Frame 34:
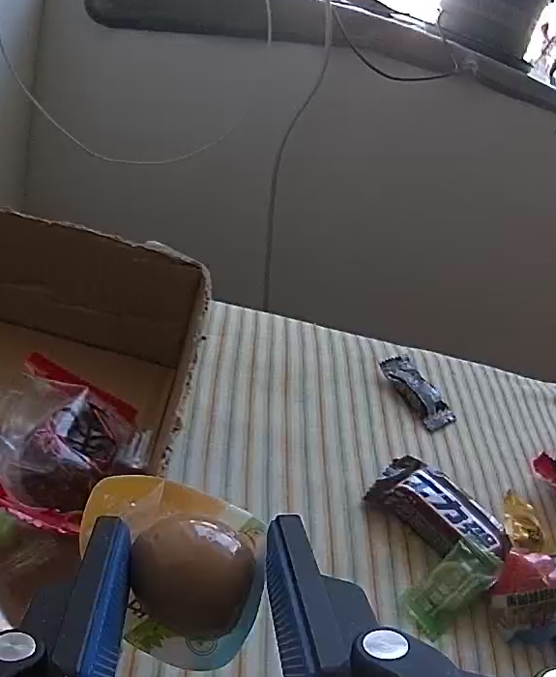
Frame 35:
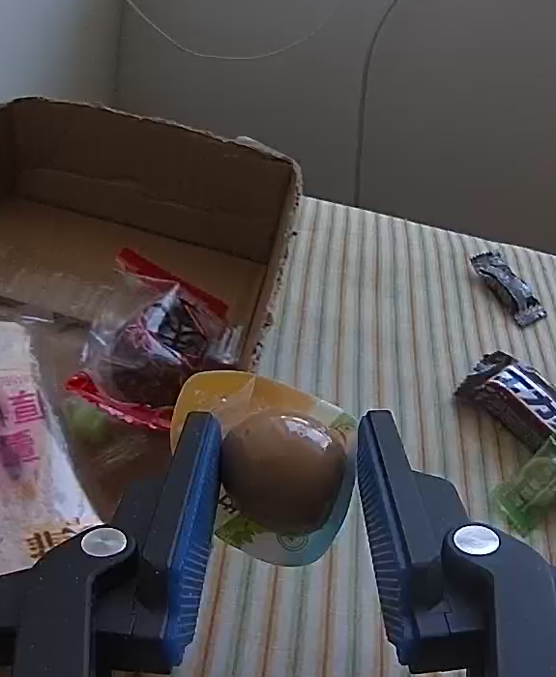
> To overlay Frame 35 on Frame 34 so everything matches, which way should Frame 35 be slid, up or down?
down
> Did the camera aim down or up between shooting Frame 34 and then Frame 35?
down
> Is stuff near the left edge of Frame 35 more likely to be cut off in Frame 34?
yes
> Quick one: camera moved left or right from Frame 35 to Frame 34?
right
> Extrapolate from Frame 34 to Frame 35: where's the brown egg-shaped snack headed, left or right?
right
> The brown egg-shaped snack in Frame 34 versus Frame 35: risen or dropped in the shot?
dropped
